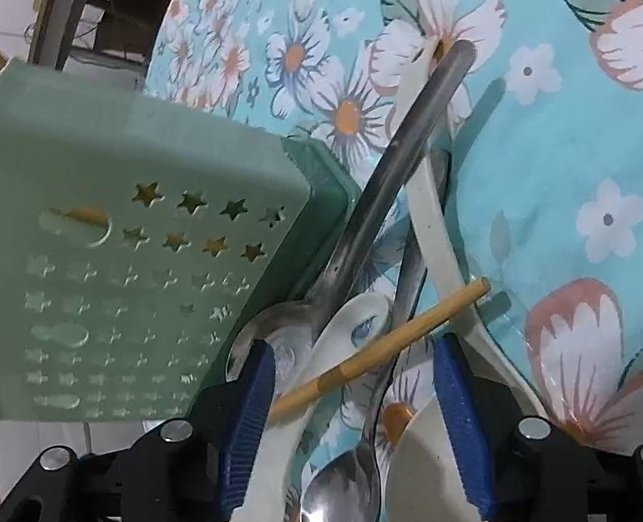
Prompt: What's the distance from my viewpoint to the chopstick located at [383, 349] (cm)? Roughly is fine.
Response: 12

Prompt: Estimate the camera's range to the patterned ceramic spoon located at [355, 325]. Answer in cm. Roughly is fine.
Response: 16

Prompt: does the camera sit more than 4.8 cm from point [552, 398]
Response: Yes

Prompt: Is point [498, 127] located more distant from the camera compared to point [264, 473]?
Response: No

Prompt: closer one? point [160, 295] / point [500, 122]
Response: point [500, 122]

Prompt: does point [530, 227] sit further than 4 cm away from the lens
Response: Yes

